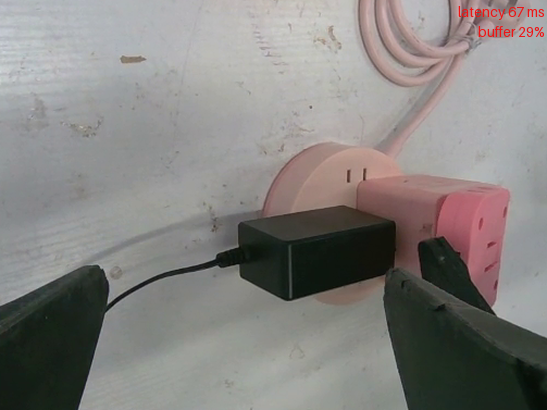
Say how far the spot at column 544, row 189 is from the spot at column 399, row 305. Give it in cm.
39.3cm
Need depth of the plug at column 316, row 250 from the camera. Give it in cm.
22.2cm
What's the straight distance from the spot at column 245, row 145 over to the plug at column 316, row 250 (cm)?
8.6cm
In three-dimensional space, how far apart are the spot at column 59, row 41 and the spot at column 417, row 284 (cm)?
19.0cm
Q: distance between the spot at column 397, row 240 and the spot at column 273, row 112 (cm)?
10.4cm
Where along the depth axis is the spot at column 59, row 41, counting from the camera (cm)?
21.6cm
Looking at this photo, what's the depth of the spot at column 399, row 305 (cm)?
13.3cm
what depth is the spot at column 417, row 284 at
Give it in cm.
12.3cm
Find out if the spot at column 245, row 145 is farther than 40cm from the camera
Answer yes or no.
no
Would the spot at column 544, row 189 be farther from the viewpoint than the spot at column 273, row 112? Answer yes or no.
yes
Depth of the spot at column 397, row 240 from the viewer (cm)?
25.2cm
